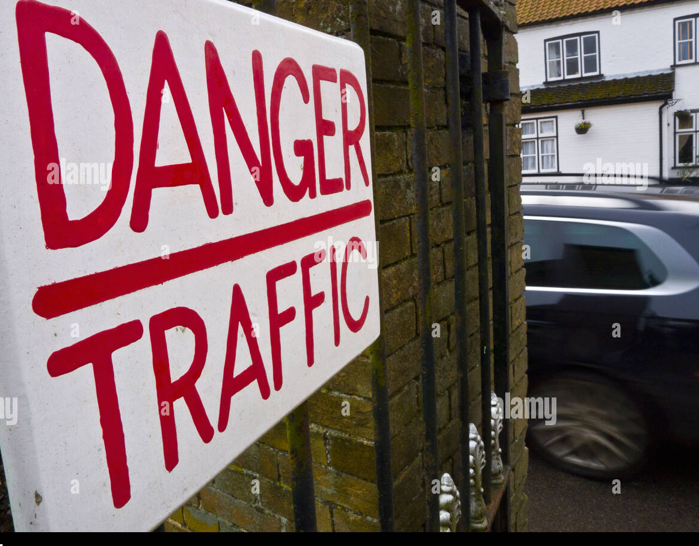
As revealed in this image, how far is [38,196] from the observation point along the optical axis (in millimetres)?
419

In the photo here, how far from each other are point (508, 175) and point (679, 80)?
17811mm

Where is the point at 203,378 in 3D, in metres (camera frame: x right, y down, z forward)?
(-0.15, 0.11, 0.59)

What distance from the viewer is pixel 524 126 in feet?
61.8

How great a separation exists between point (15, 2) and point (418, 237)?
0.87 meters

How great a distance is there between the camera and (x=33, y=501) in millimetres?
424

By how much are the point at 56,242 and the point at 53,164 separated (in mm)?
58

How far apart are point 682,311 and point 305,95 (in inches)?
126

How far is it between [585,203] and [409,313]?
2667 mm

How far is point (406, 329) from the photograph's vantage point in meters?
1.57

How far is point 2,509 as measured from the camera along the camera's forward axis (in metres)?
3.10

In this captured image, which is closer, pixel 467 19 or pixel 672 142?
pixel 467 19

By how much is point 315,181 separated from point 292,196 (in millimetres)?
66

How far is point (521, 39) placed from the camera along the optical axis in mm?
18586

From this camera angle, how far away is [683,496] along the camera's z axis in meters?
3.49

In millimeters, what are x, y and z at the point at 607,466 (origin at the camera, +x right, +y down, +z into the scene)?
(1644, 1234, 3676)

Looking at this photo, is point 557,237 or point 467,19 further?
point 557,237

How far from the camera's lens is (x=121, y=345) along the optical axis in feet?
1.62

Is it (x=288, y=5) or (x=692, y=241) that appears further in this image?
(x=692, y=241)

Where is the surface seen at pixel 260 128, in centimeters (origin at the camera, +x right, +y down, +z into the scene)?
(-10, -17, 67)

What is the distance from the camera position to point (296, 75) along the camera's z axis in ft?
2.45

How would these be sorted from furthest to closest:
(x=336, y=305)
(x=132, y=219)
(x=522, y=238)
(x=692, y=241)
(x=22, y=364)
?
1. (x=692, y=241)
2. (x=522, y=238)
3. (x=336, y=305)
4. (x=132, y=219)
5. (x=22, y=364)

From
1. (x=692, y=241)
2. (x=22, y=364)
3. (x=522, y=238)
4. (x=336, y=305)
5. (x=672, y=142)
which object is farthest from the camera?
(x=672, y=142)
